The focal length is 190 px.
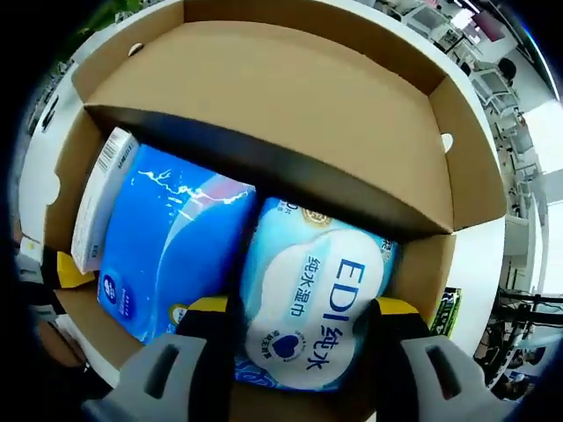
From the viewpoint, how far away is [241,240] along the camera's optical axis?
0.324 feet

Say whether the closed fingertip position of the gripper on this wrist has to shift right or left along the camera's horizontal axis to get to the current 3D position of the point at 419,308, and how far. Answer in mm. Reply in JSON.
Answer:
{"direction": "right", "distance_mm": 60}

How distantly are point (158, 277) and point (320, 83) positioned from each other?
0.463 feet

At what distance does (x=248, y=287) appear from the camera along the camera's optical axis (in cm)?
9.0

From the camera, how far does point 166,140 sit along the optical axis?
0.089 m

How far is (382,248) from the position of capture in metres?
0.105

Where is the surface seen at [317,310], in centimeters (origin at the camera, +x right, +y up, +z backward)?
(1.2, -5.1, -8.9)

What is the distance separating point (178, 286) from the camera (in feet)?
0.271

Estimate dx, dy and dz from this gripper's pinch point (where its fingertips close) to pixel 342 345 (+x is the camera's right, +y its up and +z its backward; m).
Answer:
(0.018, -0.024, 0.038)

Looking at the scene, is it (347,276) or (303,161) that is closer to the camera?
(303,161)

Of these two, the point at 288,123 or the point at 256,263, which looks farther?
the point at 256,263

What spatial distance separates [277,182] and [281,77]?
0.059m

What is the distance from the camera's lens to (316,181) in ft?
0.280

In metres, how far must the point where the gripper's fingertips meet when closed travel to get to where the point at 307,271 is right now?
0.043

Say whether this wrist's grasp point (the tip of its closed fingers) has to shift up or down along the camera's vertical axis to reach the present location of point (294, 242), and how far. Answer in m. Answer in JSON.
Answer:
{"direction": "up", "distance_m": 0.041}

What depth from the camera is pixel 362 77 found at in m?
0.098

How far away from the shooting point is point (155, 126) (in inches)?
2.99

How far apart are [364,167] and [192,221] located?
8.8 centimetres

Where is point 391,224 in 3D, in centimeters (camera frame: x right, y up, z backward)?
(5.6, -0.6, -9.8)

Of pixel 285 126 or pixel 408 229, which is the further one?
pixel 408 229

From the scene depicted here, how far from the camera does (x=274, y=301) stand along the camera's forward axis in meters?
0.087

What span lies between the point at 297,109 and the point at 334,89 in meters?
0.033

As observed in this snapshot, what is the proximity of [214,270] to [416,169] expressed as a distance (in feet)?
0.400

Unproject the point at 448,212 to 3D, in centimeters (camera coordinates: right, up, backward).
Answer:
(9.0, 0.1, -8.1)
